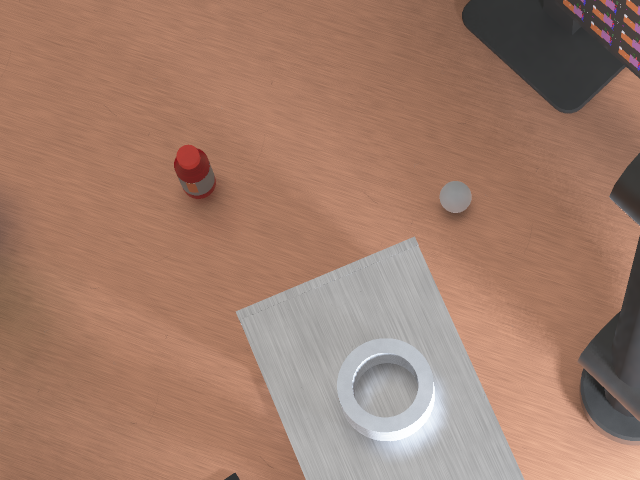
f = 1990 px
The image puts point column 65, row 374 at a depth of 2.6 meters.
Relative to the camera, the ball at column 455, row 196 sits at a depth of 2.6 meters.
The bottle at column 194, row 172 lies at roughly 2.6 meters from the camera.
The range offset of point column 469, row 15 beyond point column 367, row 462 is 0.5 meters.
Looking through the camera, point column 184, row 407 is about 2.6 meters away.
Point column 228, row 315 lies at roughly 2.7 meters from the camera.
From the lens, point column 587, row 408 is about 2.5 meters away.
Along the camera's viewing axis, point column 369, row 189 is 2.7 meters out.
